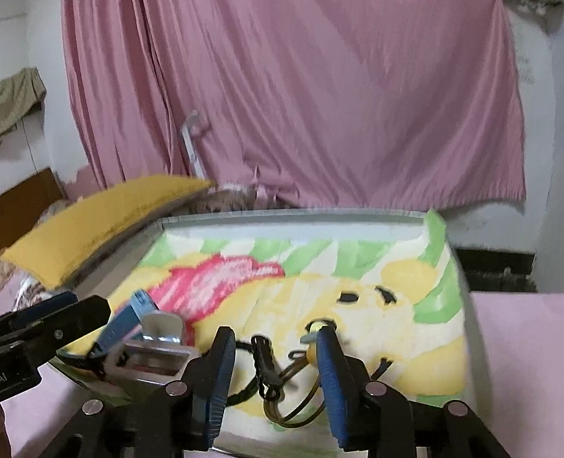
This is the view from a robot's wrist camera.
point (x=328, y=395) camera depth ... 0.082 m
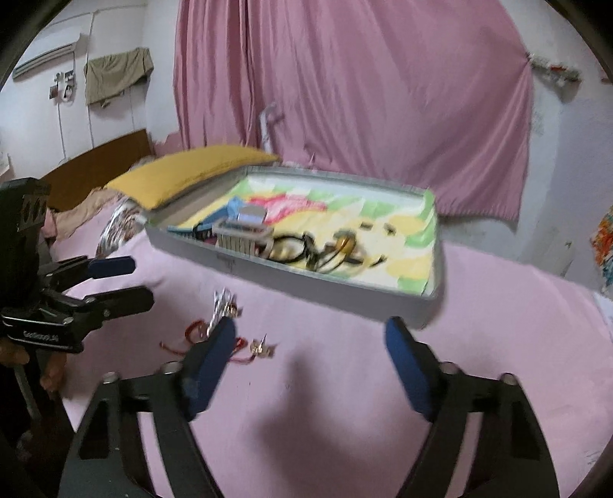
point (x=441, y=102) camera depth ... 0.824 m
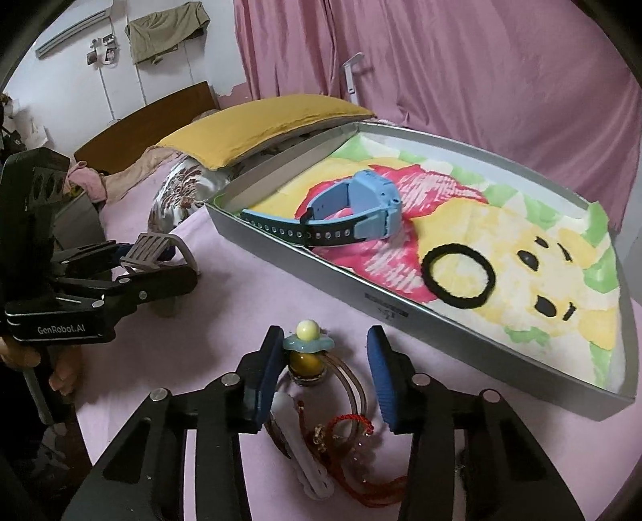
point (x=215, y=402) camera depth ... 0.063 m
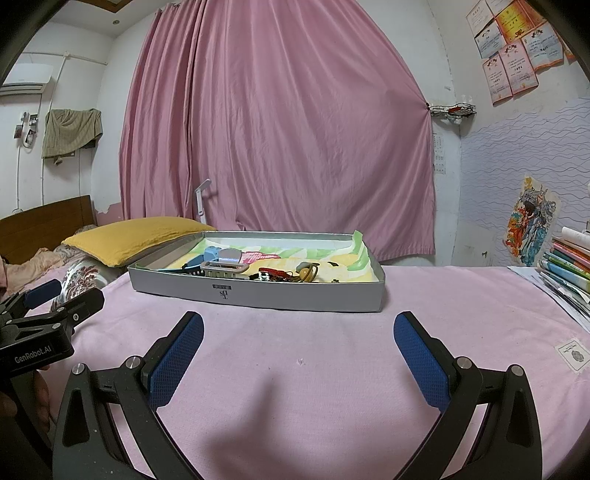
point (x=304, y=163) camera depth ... 1.289 m
